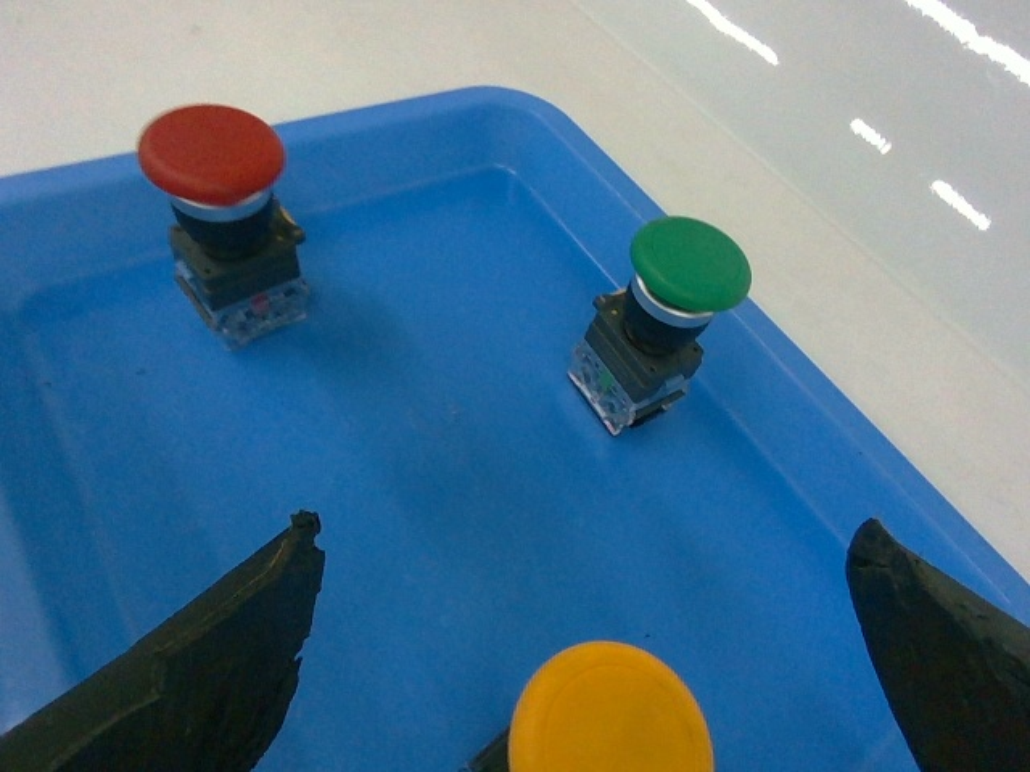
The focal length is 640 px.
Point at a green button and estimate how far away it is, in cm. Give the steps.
Location: (692, 266)
Edge pixels: (634, 237), (745, 293)
Size in the image = √((745 − 634)² + (293 − 237)²) = 124 px
Real size ≈ 3.8 cm
Distance = focal length × real size ÷ size in the image = 640 × 3.8 ÷ 124 = 19.6 cm
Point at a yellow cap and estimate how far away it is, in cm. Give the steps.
Location: (605, 708)
Edge pixels: (517, 706), (699, 706)
Size in the image = 699 − 517 = 182 px
Real size ≈ 3.5 cm
Distance = focal length × real size ÷ size in the image = 640 × 3.5 ÷ 182 = 12.3 cm
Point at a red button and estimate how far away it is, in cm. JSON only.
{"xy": [210, 153], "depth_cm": 17.9}
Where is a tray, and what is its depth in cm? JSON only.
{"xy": [499, 534], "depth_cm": 21.4}
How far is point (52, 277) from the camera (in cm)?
22.8
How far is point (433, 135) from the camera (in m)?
0.29
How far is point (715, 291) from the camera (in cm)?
19.1
